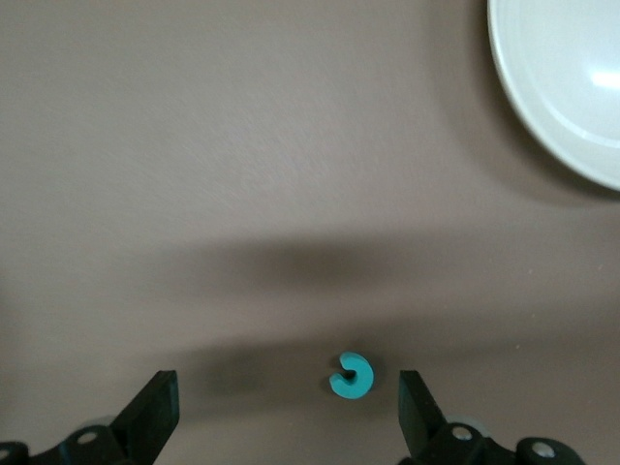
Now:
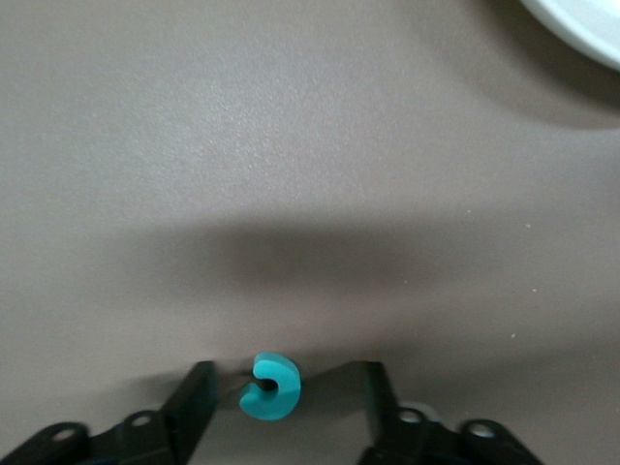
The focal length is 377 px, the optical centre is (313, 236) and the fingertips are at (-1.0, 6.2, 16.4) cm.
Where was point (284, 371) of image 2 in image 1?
[361, 365]
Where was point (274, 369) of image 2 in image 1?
[355, 363]
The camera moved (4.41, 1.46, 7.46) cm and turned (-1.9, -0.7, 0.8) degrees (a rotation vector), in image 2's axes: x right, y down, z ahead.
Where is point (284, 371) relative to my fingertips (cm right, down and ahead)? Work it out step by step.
Same point in image 1: (361, 365)
Lens distortion: small
Without the rotation = (361, 365) rotated by (1.9, 0.7, -0.8) degrees = (367, 351)
Disparity in x = 367 − 284 = 83 px
Pixels from centre = 367 − 313 = 54 px
Depth = (focal length × move right − pixels from centre × move ahead) / disparity = (377 × 4.41 − 54 × 7.46) / 83 = (1662.57 − 402.84) / 83 = 1259.73 / 83 = 15.2 cm
Right of the camera = (x − centre x) × depth / focal length = (284 − 313) × 15.2 / 377 = -1.2 cm
Down from the camera = (y − centre y) × depth / focal length = (371 − 236) × 15.2 / 377 = 5.4 cm
Offset = (right, down, depth) − fingertips = (-1.2, 5.4, 15.2) − (-1.0, 6.2, 16.4) = (-0.2, -0.8, -1.2) cm
If I closed now, would that point be between the fingertips? yes
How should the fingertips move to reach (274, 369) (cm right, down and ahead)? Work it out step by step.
Same point in image 1: (355, 363)
Lens distortion: small
Without the rotation = (355, 363) rotated by (1.9, 0.7, -0.8) degrees = (361, 349)
Disparity in x = 361 − 274 = 87 px
Pixels from centre = 361 − 313 = 48 px
Depth = (focal length × move right − pixels from centre × move ahead) / disparity = (377 × 4.41 − 48 × 7.46) / 87 = (1662.57 − 358.08) / 87 = 1304.49 / 87 = 15.0 cm
Right of the camera = (x − centre x) × depth / focal length = (274 − 313) × 15.0 / 377 = -1.6 cm
Down from the camera = (y − centre y) × depth / focal length = (369 − 236) × 15.0 / 377 = 5.3 cm
Offset = (right, down, depth) − fingertips = (-1.6, 5.3, 15.0) − (-1.0, 6.2, 16.4) = (-0.6, -0.9, -1.4) cm
If I closed now, would that point be between the fingertips? maybe
